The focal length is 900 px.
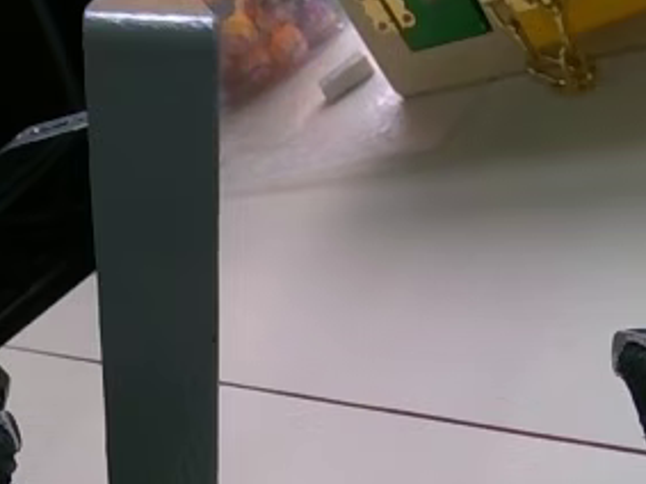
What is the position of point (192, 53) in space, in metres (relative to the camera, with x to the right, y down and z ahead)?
(-0.015, -0.021, 0.103)

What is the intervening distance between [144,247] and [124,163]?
0.010 meters

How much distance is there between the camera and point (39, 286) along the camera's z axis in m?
0.161

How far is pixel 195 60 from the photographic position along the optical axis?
10.4 centimetres

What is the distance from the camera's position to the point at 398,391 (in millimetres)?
325

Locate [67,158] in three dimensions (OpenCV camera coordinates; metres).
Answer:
(-0.042, -0.013, 0.145)

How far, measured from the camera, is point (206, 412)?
0.377ft

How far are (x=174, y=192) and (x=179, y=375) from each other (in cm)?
2.4

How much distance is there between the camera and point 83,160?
0.494 ft

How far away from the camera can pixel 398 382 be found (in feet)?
1.077

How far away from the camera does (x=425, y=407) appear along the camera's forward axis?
31.2 centimetres

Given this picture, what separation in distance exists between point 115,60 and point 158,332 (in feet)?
0.108

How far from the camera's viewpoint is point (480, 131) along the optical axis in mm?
430

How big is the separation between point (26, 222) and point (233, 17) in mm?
482

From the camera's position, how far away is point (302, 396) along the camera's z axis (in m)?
0.351

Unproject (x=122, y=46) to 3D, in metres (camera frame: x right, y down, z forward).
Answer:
(-0.023, -0.022, 0.102)
